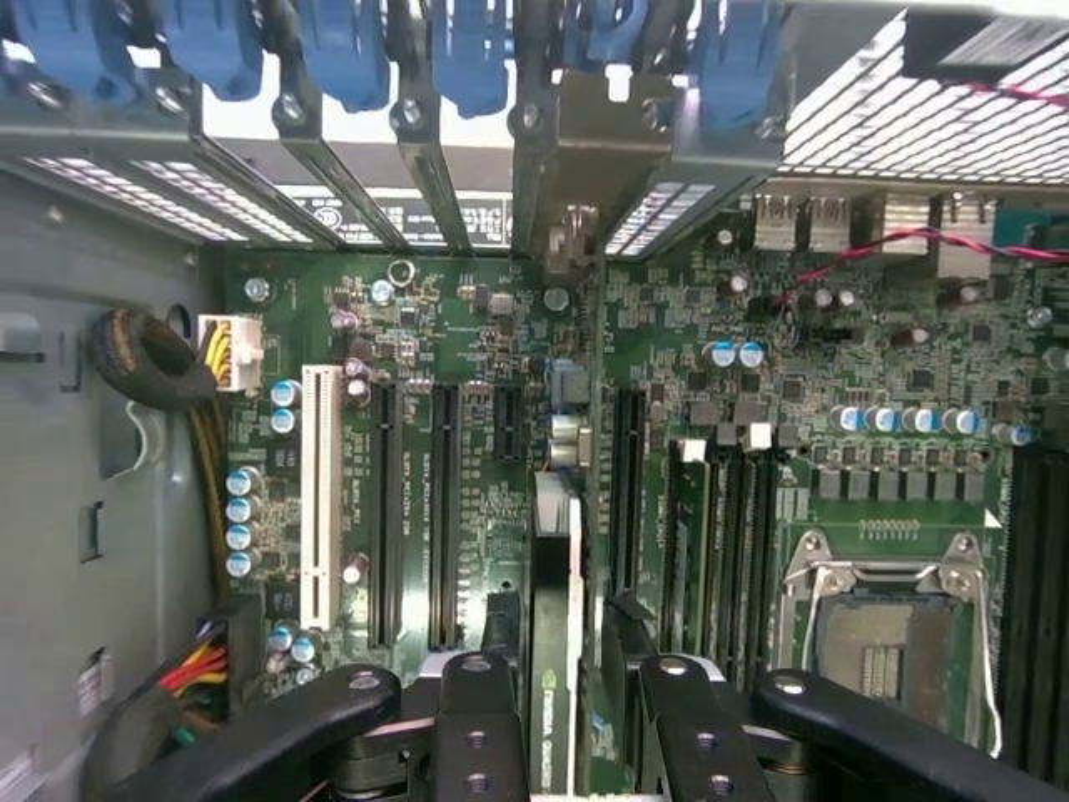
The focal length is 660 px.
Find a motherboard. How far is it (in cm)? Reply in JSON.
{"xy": [780, 446], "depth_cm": 20.9}
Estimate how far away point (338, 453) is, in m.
0.219
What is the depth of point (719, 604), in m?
0.230
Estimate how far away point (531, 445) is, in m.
0.225
